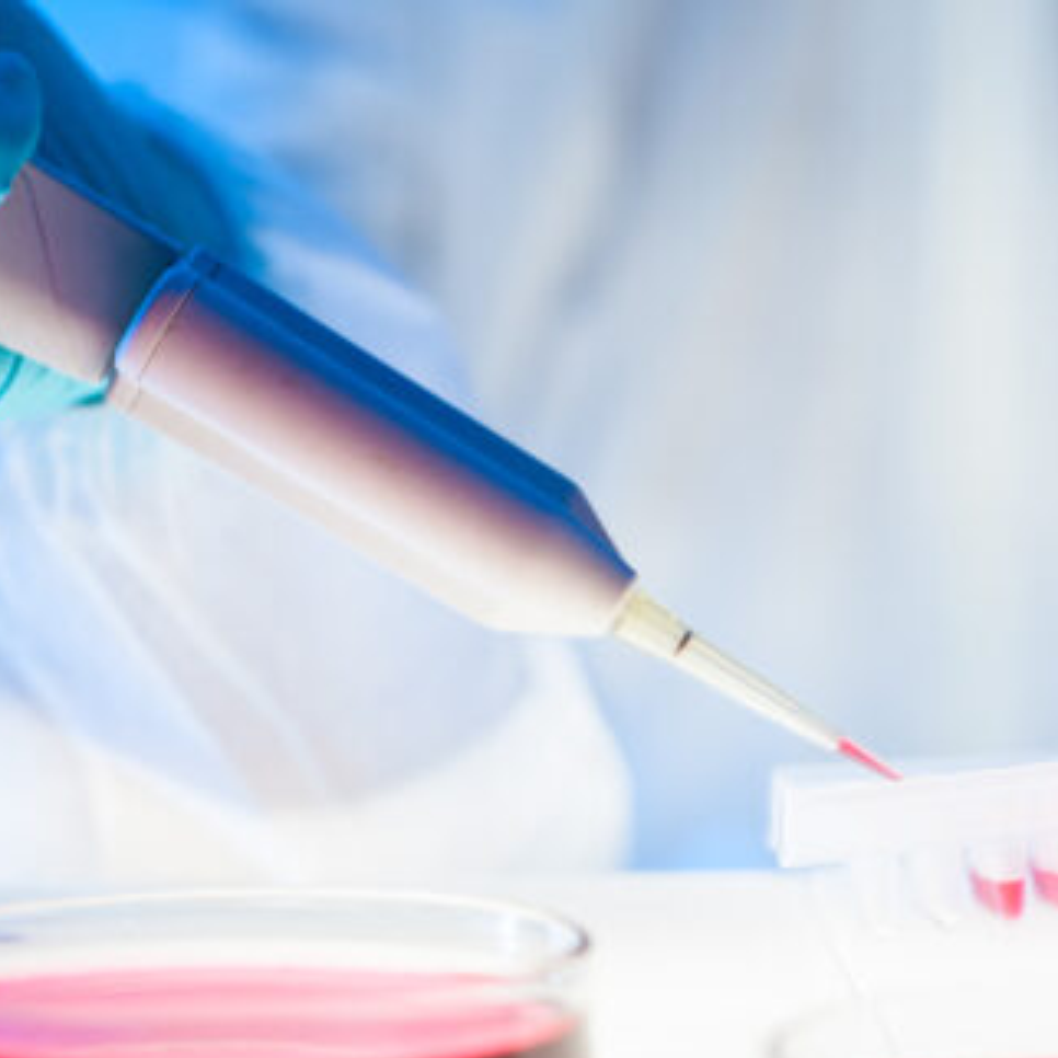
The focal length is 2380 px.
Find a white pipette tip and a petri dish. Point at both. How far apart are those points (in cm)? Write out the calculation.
White pipette tip: at (731, 675), depth ≈ 34.8 cm
Petri dish: at (228, 1010), depth ≈ 33.7 cm
Difference across the image ≈ 8.5 cm
Depth difference = 34.8 − 33.7 = 1.1 cm
Total distance = √(difference across the image² + depth difference²) = √(8.5² + 1.1²) = 8.6 cm
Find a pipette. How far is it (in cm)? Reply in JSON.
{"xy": [326, 428], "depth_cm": 33.6}
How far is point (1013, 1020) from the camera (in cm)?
32.7
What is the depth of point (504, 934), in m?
0.356
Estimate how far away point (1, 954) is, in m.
0.344
